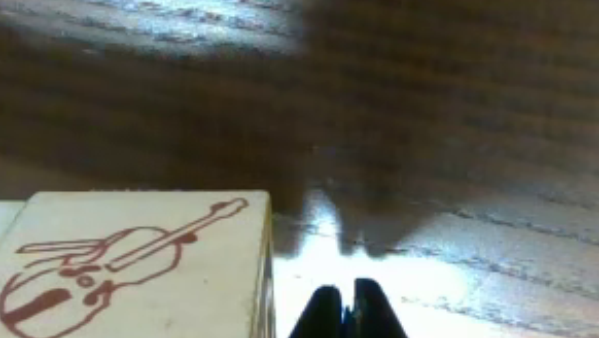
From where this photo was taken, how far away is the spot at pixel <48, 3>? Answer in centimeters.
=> Approximately 9.7 centimeters.
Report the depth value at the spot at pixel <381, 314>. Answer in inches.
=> Approximately 3.3 inches.
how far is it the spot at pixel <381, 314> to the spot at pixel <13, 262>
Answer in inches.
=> Approximately 1.9 inches.
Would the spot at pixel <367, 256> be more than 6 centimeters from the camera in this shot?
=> Yes.
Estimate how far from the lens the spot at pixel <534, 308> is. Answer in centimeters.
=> Approximately 10.6 centimeters.
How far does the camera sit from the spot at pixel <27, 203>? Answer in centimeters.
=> Approximately 10.3 centimeters.
